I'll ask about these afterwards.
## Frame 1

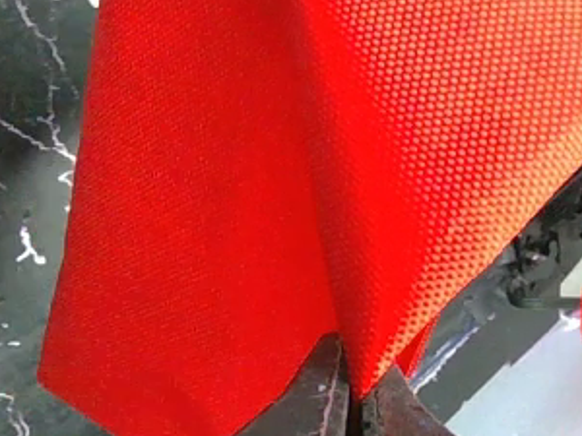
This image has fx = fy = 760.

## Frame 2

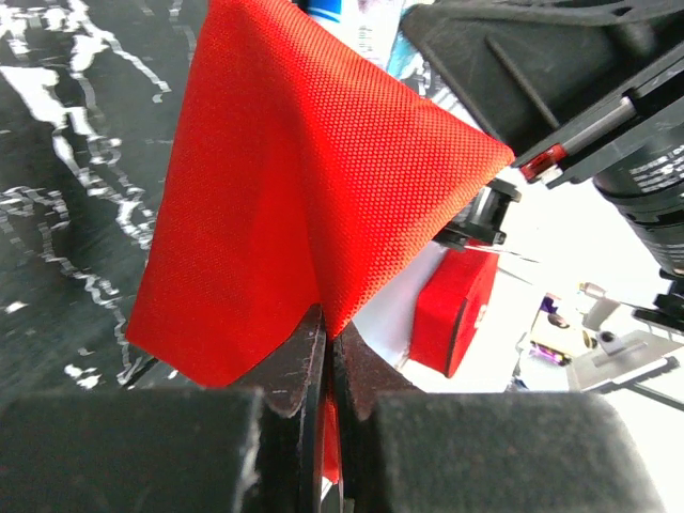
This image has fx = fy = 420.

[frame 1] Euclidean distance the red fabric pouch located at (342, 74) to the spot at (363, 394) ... 0.049 meters
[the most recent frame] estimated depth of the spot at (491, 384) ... 2.451 meters
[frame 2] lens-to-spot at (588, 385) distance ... 0.729 meters
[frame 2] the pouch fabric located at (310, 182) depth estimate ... 0.122 meters
